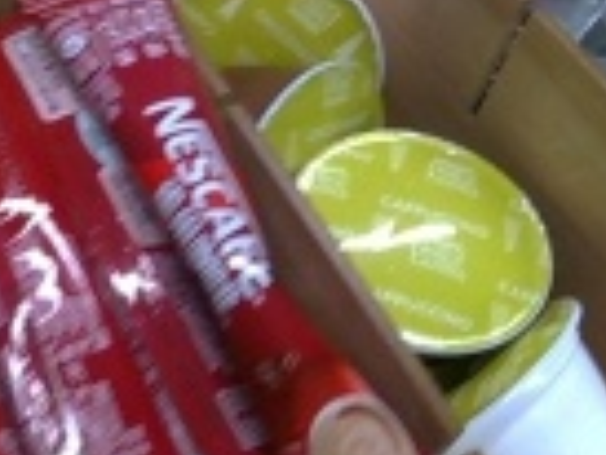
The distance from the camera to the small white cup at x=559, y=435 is 0.171 m.
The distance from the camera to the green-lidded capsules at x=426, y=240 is 0.196 m.
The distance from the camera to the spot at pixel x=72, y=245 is 0.142 m.
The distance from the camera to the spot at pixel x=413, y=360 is 0.145 m.
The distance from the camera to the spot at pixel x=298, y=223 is 0.158 m.
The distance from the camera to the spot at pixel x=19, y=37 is 0.170 m.
